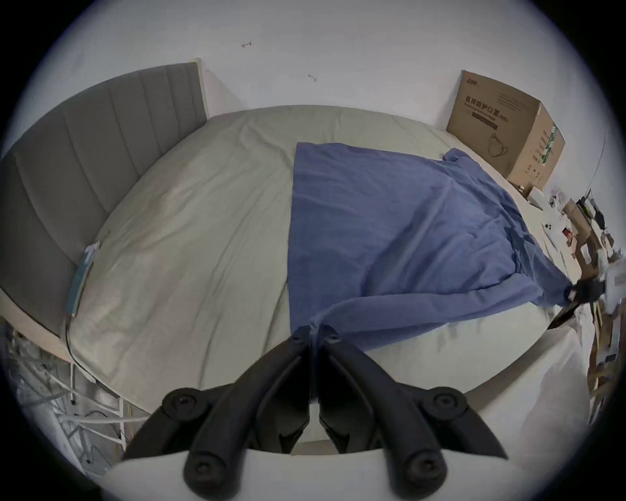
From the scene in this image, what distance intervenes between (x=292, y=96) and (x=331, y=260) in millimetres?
999

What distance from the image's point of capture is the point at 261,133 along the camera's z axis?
0.468 meters

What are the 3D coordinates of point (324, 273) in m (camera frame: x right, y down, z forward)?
(0.012, 0.023, 0.197)

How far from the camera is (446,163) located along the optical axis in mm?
396

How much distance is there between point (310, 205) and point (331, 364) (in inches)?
8.68

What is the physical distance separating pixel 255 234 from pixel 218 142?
16.68 inches

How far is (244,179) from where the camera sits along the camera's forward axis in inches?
12.10

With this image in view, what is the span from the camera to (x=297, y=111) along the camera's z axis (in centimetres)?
67.5

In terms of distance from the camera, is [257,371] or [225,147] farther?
[225,147]

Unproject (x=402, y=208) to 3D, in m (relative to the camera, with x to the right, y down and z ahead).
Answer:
(0.144, -0.070, 0.274)

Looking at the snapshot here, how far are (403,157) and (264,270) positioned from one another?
0.443 meters

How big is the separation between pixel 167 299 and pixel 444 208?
17.38 inches

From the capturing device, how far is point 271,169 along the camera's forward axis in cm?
32.8

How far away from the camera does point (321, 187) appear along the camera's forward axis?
29.0 centimetres

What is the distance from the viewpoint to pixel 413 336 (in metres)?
0.153

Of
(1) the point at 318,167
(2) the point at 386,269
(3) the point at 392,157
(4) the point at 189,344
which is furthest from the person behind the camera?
(3) the point at 392,157

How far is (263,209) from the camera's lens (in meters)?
0.258

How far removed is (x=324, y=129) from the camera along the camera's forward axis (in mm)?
492

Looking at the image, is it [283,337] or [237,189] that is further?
[237,189]

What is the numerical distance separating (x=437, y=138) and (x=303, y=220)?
32.94 inches

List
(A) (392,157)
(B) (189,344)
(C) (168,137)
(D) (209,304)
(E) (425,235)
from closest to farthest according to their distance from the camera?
(B) (189,344) → (D) (209,304) → (E) (425,235) → (A) (392,157) → (C) (168,137)

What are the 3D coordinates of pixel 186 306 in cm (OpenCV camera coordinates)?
(-13.6, 5.9, 16.5)

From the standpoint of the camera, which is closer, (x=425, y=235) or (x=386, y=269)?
(x=386, y=269)
